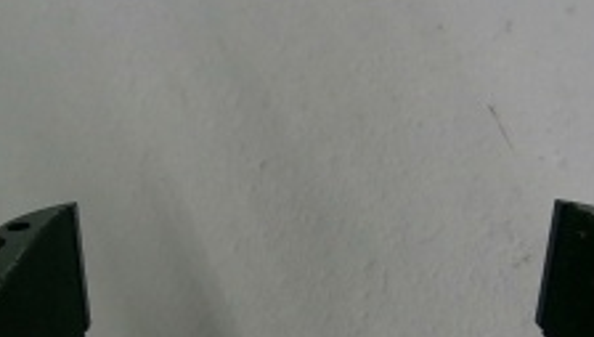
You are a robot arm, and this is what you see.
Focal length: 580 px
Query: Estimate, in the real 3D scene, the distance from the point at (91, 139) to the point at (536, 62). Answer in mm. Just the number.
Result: 140
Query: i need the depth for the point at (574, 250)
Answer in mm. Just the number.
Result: 98
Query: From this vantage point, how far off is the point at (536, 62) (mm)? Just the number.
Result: 191
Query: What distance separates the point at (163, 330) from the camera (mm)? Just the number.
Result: 155
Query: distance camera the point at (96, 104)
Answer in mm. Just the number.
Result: 163
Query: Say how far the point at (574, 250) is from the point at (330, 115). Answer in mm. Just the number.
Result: 90
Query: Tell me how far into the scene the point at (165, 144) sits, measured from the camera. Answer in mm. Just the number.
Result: 164
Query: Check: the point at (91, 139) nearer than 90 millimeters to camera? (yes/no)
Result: No
